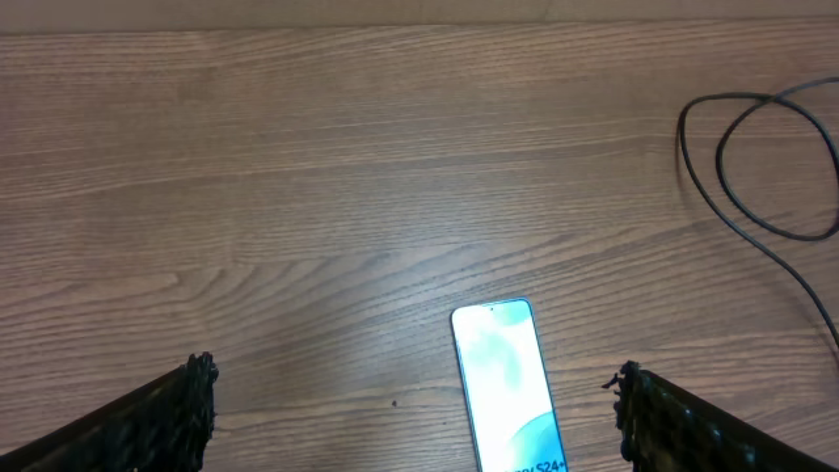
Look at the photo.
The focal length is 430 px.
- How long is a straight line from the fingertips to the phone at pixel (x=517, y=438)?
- Around 31.4 centimetres.
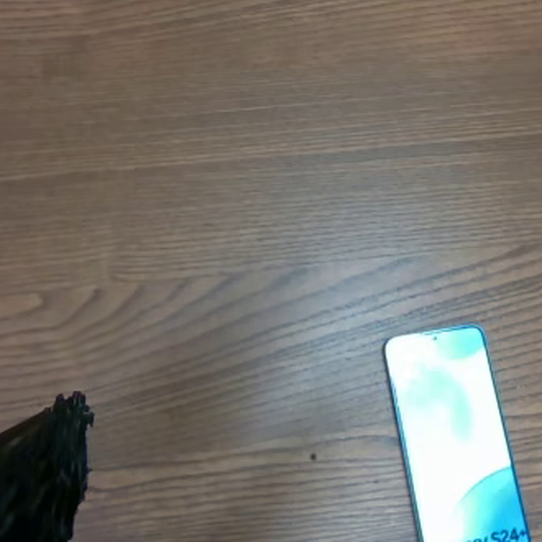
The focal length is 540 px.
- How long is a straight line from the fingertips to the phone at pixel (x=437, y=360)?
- Around 30.1 centimetres.
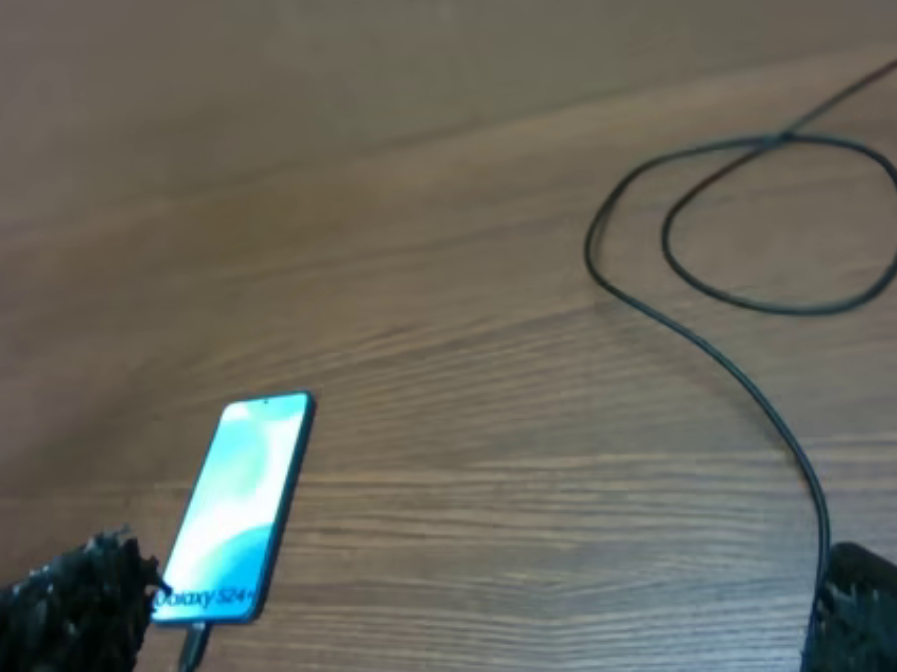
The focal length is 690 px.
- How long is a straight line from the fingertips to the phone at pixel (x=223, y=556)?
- Around 37.7 centimetres.
